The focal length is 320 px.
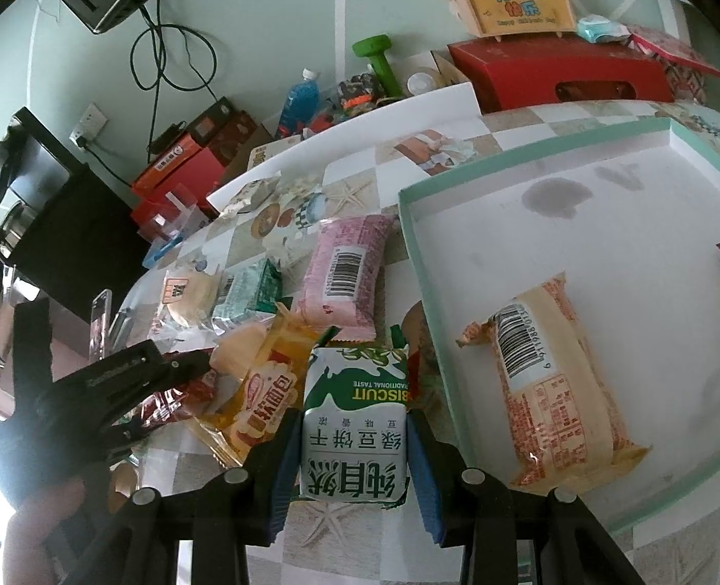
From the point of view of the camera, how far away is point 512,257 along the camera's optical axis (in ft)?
0.59

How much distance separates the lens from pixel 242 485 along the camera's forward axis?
66 millimetres

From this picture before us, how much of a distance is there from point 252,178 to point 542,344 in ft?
1.38

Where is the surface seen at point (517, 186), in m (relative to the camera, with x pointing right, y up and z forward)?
(0.121, 0.085, 0.214)

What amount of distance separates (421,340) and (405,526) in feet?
0.34

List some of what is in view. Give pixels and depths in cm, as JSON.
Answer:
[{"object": "barcoded packet", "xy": [551, 387], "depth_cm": 9.5}, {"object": "tray", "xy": [409, 238], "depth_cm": 19.6}, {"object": "green biscuit pack", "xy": [355, 423], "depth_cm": 10.5}, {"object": "bench", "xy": [345, 552], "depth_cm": 11.9}]

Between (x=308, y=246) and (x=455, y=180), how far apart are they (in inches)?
5.61

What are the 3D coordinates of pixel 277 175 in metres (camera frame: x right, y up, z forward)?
(-0.101, 0.150, 0.372)

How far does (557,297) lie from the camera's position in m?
0.12

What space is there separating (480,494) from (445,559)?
79 millimetres

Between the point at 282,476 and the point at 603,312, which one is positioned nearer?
the point at 282,476

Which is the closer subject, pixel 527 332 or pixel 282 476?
pixel 282 476

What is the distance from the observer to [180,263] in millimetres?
395

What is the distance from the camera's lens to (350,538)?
0.12 m

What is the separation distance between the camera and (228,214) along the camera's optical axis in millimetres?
368

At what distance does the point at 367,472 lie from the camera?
0.10 meters

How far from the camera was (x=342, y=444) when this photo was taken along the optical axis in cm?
10.1

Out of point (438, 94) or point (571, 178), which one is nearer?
point (571, 178)
